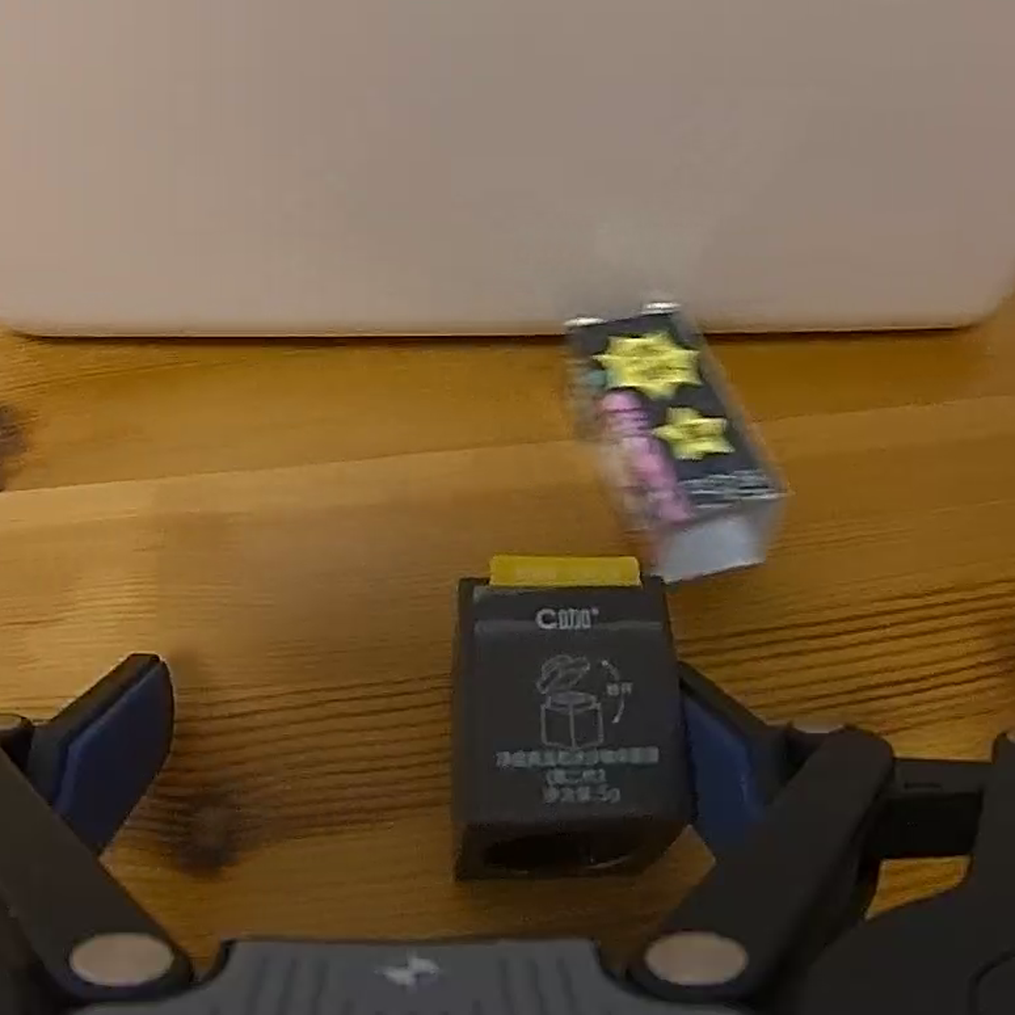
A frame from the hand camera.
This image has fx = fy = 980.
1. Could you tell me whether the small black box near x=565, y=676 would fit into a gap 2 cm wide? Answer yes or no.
No
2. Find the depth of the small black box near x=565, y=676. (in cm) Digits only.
13.3
